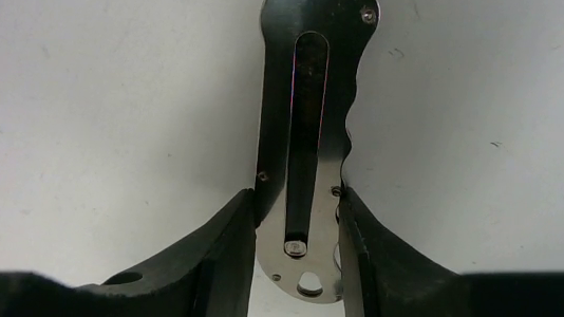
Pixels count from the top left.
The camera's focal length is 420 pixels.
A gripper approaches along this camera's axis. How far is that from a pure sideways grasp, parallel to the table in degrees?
49 deg

